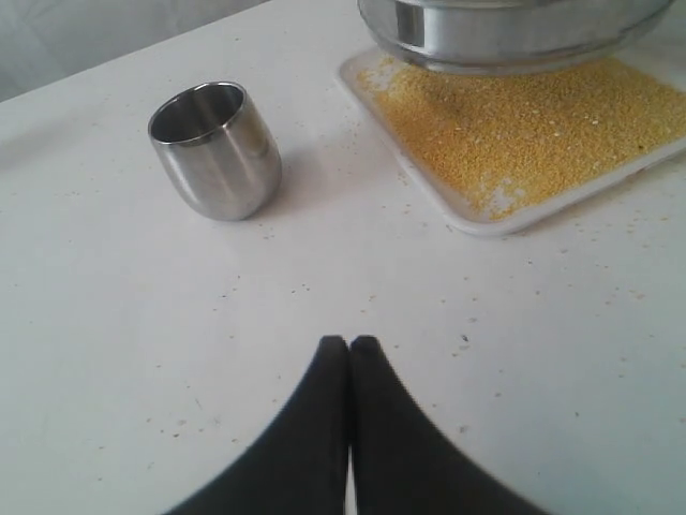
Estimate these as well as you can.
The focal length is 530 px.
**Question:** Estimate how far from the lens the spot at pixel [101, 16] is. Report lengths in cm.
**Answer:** About 70.6 cm.

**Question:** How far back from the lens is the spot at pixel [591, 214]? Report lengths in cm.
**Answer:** It's 29.8 cm away.

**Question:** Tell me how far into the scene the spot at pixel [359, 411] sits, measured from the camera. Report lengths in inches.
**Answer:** 3.4 in, roughly.

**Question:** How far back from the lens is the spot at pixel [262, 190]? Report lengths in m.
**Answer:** 0.353 m.

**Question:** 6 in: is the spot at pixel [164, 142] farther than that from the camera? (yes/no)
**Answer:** Yes.

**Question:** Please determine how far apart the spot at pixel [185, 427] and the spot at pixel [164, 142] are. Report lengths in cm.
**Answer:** roughly 16.3 cm

